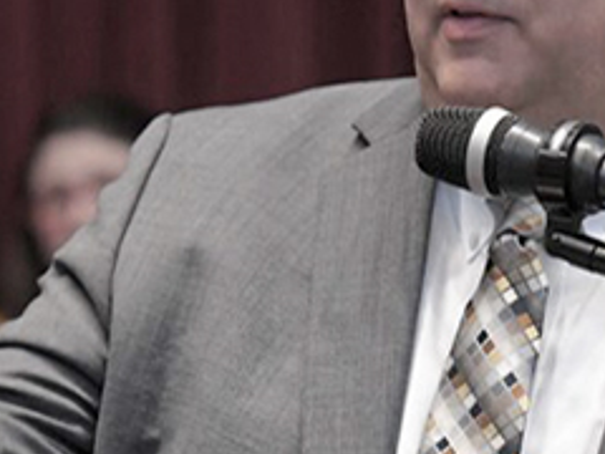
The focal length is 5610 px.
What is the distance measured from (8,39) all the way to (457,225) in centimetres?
487

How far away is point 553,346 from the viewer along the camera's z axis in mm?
4345

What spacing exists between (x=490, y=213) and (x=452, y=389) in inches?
10.1

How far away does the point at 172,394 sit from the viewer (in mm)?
4298

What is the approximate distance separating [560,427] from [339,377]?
0.17m

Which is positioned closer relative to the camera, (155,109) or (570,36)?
(570,36)

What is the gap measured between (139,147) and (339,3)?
5.00m

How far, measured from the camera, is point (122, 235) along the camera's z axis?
4.50m

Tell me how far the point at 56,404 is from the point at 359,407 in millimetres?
250

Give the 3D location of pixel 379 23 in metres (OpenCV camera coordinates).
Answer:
(0.13, -0.35, 9.60)

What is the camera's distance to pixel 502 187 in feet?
11.7

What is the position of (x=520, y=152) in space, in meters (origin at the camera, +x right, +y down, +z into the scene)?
(0.14, -0.05, 3.54)

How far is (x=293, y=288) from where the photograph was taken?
173 inches

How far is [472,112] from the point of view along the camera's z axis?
12.0ft

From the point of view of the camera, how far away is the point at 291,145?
15.3 feet

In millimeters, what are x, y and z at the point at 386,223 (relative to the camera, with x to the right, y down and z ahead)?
(67, -3, 4445)

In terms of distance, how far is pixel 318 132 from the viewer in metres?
4.70

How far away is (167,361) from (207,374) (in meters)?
0.04

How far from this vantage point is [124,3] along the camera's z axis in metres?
9.44

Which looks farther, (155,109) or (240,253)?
(155,109)
